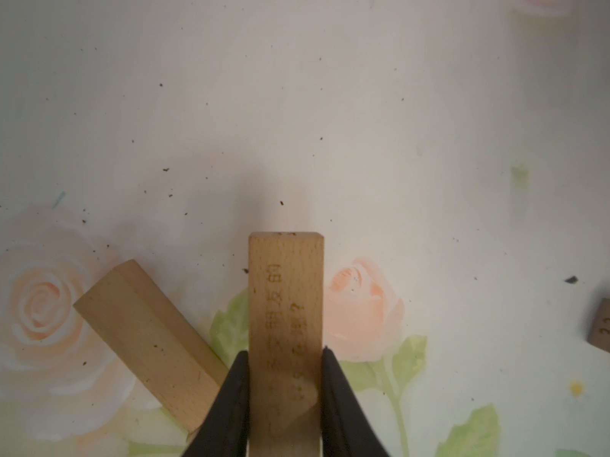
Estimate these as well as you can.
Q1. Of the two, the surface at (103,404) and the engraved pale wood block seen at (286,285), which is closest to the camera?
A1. The engraved pale wood block seen at (286,285)

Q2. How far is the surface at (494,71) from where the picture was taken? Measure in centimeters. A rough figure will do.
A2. ~13 centimeters

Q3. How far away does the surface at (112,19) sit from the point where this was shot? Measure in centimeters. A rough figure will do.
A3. ~11 centimeters

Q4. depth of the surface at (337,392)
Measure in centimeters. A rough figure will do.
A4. ~7 centimeters

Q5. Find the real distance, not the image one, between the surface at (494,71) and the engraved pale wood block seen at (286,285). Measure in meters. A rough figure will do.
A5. ~0.14 meters

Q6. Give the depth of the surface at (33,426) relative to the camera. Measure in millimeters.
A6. ~120 millimeters

